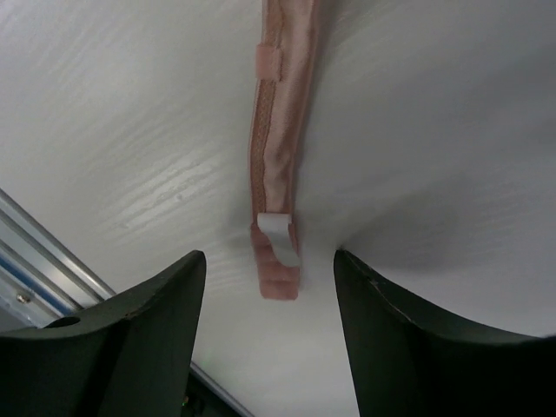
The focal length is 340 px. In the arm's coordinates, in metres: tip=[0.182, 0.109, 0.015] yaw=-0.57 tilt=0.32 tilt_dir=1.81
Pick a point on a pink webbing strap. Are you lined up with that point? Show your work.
Pink webbing strap: pixel (288, 43)
Spot straight below the gripper: (271, 252)
Gap right in the image ≈ 0.006 m
Gap up in the image ≈ 0.086 m
Image right, in the arm's axes = (cos(yaw), sin(yaw)) = (cos(-0.57), sin(-0.57)) = (0.842, -0.540)
Image up, in the arm's axes = (-sin(yaw), cos(yaw)) = (0.540, 0.842)
Move = gap right × image right + gap up × image up = 0.006 × (0.842, -0.540) + 0.086 × (0.540, 0.842) = (0.051, 0.069) m
Target = tip + move = (0.182, 0.109) + (0.051, 0.069) = (0.233, 0.178) m
Length of the move = √(0.051² + 0.069²) = 0.086 m
Lined up (within 0.02 m)? 0.086 ≥ 0.02, so no
